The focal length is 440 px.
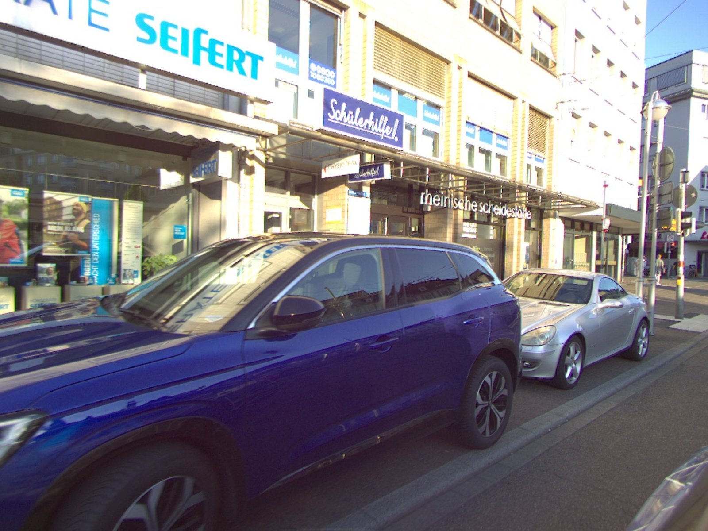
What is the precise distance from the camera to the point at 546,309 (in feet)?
18.1

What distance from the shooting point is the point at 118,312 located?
254cm

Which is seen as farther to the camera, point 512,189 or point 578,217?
point 578,217

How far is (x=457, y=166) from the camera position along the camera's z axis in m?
9.93

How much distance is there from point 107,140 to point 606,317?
7067 millimetres

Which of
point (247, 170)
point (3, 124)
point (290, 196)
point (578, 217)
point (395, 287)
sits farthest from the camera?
point (578, 217)

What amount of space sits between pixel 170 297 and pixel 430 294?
2114 mm

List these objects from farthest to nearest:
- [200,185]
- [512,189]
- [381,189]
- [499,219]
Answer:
[499,219], [381,189], [512,189], [200,185]

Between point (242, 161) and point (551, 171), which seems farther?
point (551, 171)

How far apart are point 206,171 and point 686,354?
8.11 metres

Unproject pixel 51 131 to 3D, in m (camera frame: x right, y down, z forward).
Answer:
(-3.97, -1.70, 5.51)

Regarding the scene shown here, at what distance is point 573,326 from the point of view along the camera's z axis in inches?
202

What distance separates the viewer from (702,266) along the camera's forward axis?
4433 cm

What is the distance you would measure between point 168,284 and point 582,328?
466 centimetres

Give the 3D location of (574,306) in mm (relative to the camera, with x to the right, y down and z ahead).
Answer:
(2717, 485, 5624)

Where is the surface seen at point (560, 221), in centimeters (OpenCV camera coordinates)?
(760, -156, 1672)

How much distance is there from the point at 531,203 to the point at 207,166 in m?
12.7

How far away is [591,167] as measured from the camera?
1865 centimetres

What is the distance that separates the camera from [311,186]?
9964mm

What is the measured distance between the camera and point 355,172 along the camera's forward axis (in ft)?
29.4

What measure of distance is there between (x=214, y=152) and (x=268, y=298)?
10.8ft

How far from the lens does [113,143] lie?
6268mm

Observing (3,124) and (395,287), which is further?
(3,124)
